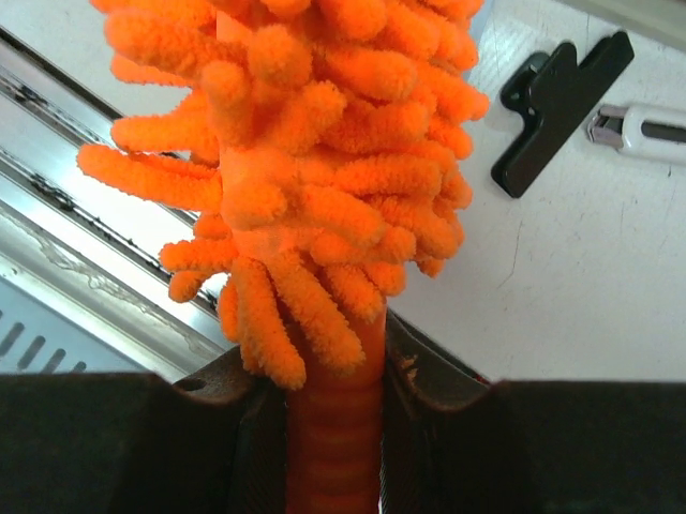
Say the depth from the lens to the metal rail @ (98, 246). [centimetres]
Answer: Roughly 19.8 cm from the viewpoint.
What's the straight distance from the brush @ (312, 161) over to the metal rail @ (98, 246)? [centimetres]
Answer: Looks like 16.3 cm.
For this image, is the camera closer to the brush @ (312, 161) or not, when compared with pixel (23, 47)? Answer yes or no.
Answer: Yes
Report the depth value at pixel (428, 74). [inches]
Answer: Looks like 3.3 in.
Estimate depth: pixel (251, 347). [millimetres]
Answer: Its depth is about 81 mm.
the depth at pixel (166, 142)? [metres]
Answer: Pixel (166, 142) sits about 0.081 m away.
